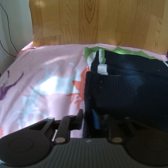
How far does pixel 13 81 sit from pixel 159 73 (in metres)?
0.442

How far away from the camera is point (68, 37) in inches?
16.42

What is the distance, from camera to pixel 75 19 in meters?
0.359

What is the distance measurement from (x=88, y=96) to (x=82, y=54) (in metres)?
0.208

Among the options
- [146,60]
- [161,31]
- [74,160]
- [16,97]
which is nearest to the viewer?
[74,160]

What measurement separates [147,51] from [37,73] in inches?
21.37

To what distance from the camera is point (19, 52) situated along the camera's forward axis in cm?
40.0

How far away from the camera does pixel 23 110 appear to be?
0.168 m

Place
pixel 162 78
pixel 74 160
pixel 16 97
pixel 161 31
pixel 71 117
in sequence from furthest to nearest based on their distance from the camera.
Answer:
pixel 161 31, pixel 162 78, pixel 16 97, pixel 71 117, pixel 74 160

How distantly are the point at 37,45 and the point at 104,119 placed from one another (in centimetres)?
47.1

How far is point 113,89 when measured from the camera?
190 mm

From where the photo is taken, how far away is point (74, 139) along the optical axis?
0.060 m

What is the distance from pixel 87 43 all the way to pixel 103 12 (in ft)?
0.576

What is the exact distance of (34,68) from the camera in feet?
0.905

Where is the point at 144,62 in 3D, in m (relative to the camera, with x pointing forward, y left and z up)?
(0.270, -0.202, 0.075)

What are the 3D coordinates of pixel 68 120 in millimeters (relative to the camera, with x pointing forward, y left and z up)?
(83, 15, -34)

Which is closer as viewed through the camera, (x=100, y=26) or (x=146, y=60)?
(x=146, y=60)

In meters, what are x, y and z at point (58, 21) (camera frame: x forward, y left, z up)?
(0.360, 0.118, 0.287)

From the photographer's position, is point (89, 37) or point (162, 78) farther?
point (89, 37)

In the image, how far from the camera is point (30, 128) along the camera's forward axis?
0.072 m

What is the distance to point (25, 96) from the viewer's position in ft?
0.637

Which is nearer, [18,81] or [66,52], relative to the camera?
[18,81]

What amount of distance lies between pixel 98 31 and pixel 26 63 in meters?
0.336
